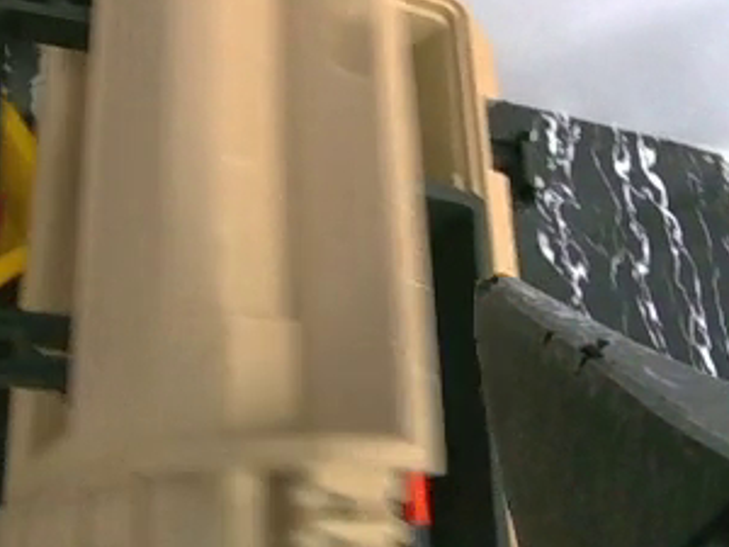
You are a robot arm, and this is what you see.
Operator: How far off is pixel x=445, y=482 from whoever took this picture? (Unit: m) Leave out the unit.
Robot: 0.53
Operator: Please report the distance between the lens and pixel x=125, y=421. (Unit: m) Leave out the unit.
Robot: 0.22
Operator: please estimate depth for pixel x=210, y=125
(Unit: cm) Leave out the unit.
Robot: 21
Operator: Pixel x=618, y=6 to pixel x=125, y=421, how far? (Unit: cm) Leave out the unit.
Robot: 62
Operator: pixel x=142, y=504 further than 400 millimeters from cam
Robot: No
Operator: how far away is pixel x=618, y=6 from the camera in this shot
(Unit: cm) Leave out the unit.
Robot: 73
